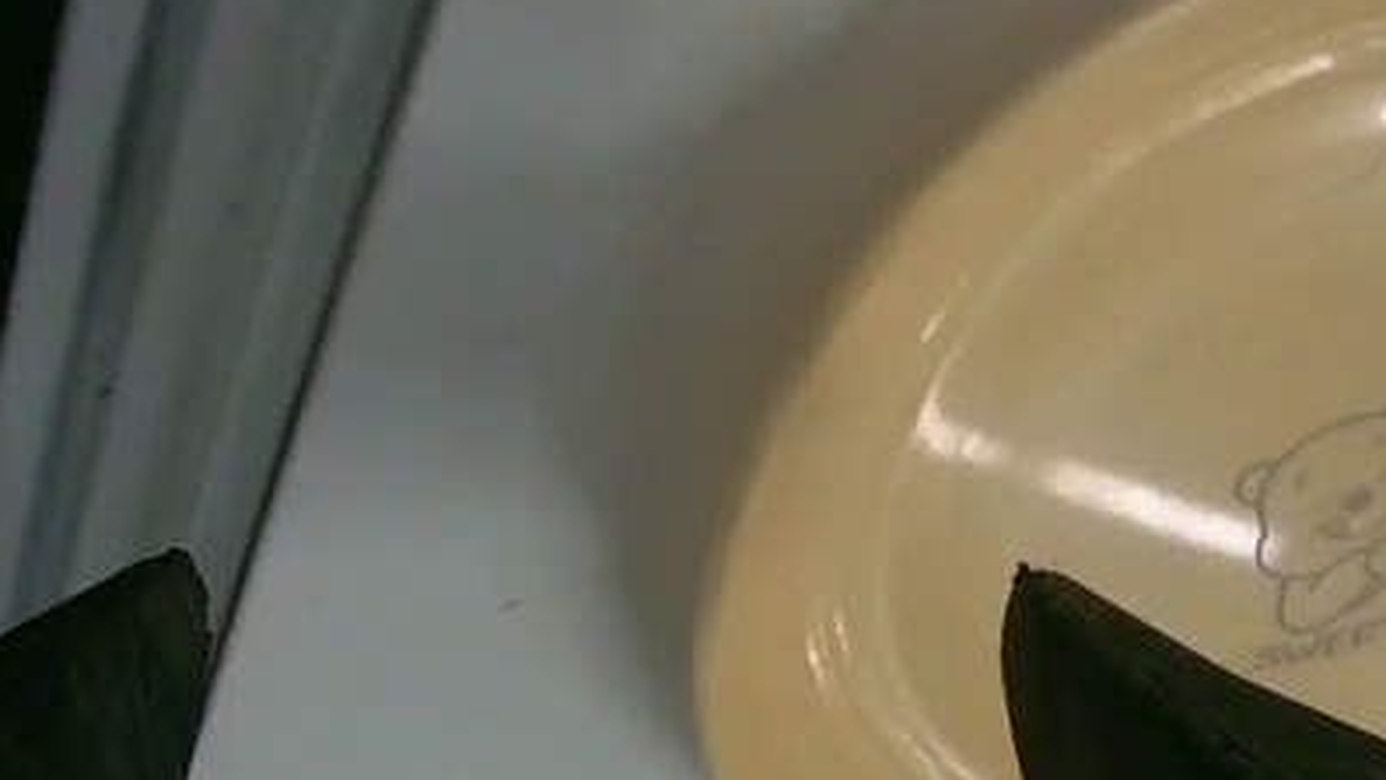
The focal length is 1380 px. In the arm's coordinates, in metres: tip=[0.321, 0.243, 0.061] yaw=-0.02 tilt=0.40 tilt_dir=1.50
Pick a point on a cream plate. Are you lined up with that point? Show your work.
Cream plate: at (1345, 323)
Going straight down, the gripper lands at: (619, 417)
Offset right in the image ≈ 0.099 m
Offset up in the image ≈ 0.012 m
Image right, in the arm's axes = (cos(yaw), sin(yaw)) = (cos(-0.02), sin(-0.02)) = (1.000, -0.020)
Image up, in the arm's axes = (-sin(yaw), cos(yaw)) = (0.020, 1.000)
Move = offset right × image right + offset up × image up = 0.099 × (1.000, -0.020) + 0.012 × (0.020, 1.000) = (0.099, 0.010) m
New position = tip + move = (0.321, 0.243) + (0.099, 0.010) = (0.420, 0.253) m
Length of the move = √(0.099² + 0.010²) = 0.100 m
Lined up (within 0.02 m)? 0.100 ≥ 0.02, so no
